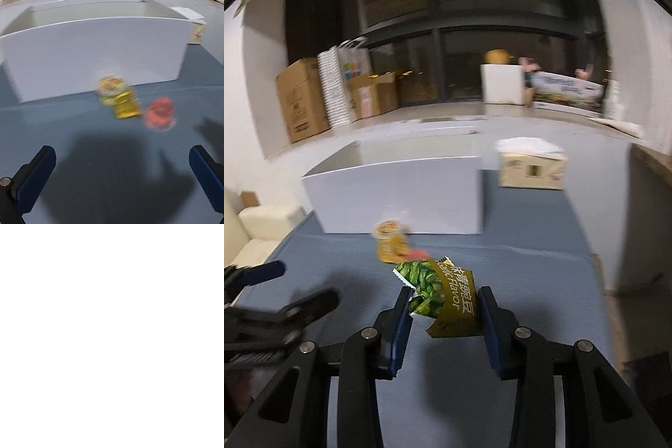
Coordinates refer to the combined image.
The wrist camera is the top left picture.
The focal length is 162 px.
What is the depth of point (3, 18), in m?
0.365
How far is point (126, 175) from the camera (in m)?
0.165
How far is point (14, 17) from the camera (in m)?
0.379
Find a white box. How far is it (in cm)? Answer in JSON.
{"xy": [95, 54], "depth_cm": 21.3}
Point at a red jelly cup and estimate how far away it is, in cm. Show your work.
Position in the image: (159, 113)
Opposite edges: (159, 97), (159, 129)
Span in pixels = 129 - 97 = 32 px
True span ~ 4.3 cm
Distance = focal length * true span / span in pixels = 162 * 4.3 / 32 = 21.8 cm
